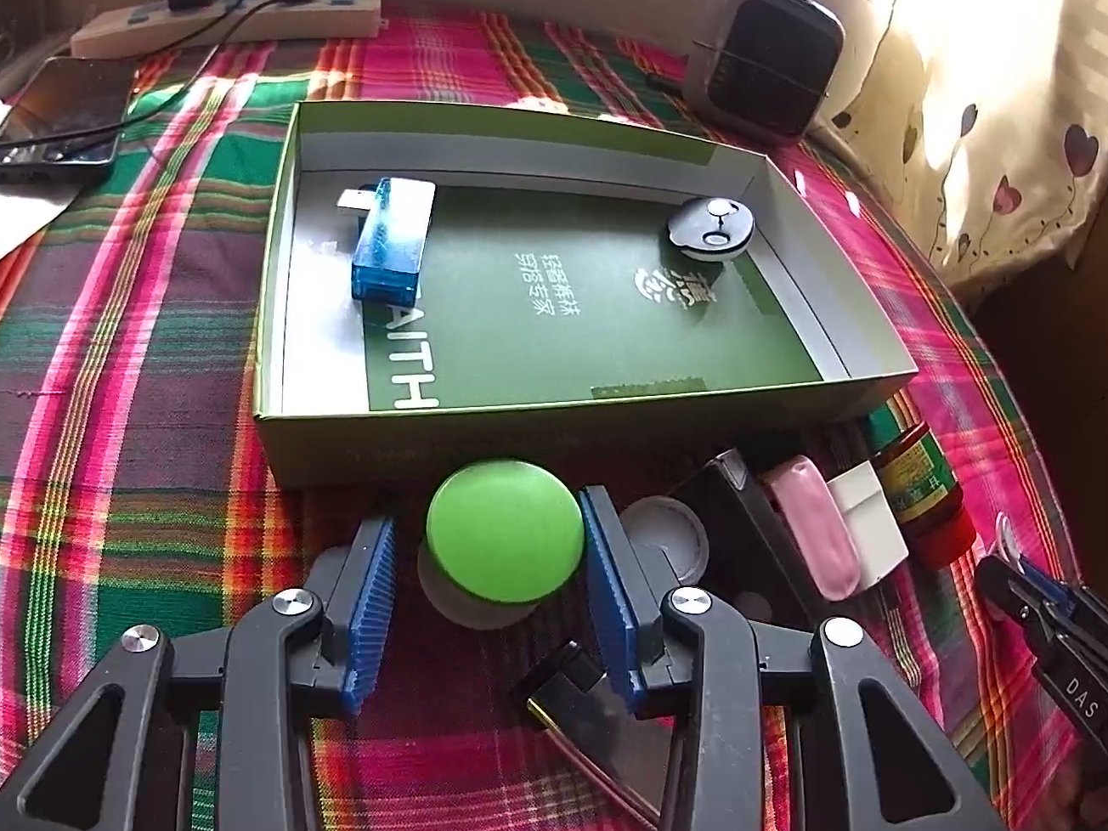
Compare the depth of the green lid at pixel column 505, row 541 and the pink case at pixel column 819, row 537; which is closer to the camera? The green lid
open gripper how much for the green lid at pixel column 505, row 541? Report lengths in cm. Approx. 3.3 cm
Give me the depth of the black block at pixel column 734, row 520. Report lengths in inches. Approx. 4.8 in
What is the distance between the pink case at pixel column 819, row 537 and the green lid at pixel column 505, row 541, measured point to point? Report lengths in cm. Approx. 9.8 cm
